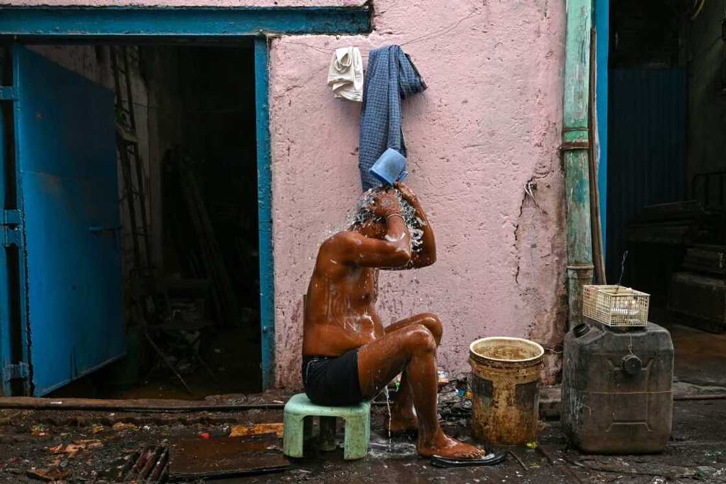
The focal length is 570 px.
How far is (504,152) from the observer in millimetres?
4430

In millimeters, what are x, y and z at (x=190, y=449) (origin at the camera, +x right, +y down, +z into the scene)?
(-1094, 1312, 3625)

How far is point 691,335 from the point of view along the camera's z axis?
21.6 feet

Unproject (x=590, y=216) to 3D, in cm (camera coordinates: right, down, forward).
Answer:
(172, -19, 433)

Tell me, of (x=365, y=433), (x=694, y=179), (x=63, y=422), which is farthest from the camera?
(x=694, y=179)

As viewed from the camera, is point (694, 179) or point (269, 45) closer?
point (269, 45)

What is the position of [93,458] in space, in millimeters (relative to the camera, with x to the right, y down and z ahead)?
(-1646, 1318, 3490)

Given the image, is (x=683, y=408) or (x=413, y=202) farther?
(x=683, y=408)

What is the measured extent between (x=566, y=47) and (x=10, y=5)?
4.18 metres

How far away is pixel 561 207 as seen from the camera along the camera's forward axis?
14.6ft

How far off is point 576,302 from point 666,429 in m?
1.14

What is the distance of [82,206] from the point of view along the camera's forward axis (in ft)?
17.2

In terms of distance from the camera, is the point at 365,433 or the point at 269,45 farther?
the point at 269,45

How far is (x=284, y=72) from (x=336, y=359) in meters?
2.27

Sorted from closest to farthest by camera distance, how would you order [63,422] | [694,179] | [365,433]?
[365,433] → [63,422] → [694,179]

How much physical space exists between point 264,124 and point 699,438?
3.70 metres

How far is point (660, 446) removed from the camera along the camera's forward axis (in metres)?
3.46

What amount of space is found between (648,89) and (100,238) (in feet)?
26.1

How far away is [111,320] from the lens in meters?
5.72

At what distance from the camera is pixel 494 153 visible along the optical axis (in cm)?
443

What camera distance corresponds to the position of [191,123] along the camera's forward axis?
9.63 meters

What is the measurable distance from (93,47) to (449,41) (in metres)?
3.89

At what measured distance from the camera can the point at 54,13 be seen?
4336mm
